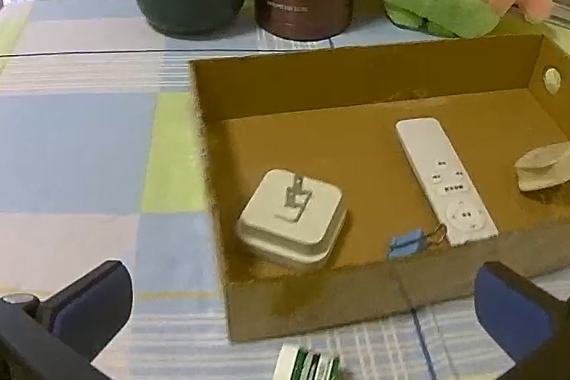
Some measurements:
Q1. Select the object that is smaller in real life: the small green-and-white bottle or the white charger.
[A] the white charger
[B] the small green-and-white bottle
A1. [B] the small green-and-white bottle

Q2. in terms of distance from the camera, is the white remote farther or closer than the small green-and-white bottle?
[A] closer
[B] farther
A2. [B] farther

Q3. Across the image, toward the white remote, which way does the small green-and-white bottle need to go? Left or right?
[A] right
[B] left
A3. [A] right

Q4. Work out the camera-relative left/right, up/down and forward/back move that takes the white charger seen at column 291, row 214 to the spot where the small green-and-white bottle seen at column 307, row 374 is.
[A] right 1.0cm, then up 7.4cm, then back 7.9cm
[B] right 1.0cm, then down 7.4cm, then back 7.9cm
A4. [B] right 1.0cm, then down 7.4cm, then back 7.9cm

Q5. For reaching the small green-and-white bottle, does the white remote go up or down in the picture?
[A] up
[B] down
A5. [B] down

